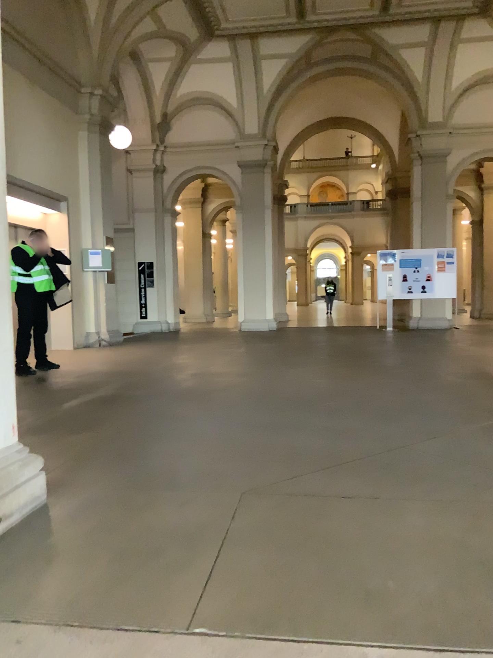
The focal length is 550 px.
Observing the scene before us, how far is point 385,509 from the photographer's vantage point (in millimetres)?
2197

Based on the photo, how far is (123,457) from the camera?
2.93 meters

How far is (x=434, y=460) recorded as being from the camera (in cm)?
282

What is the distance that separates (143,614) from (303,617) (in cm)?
44

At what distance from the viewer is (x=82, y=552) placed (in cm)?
186

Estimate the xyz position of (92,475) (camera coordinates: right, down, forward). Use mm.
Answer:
(-739, 741, 2635)

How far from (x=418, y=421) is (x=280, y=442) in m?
1.05

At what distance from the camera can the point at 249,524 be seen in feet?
6.78

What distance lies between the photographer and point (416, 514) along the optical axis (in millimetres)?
2143

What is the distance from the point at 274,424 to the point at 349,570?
194 cm

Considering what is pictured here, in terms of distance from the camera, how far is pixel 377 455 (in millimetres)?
2936

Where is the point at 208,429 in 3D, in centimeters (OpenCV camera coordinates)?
(-24, 69, 353)

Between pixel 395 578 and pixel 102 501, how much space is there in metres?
1.24

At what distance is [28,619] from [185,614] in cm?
43

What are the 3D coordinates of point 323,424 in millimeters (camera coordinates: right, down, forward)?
(522, 683, 3645)

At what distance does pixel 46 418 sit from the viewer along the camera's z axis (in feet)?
12.4

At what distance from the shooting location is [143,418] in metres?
3.82
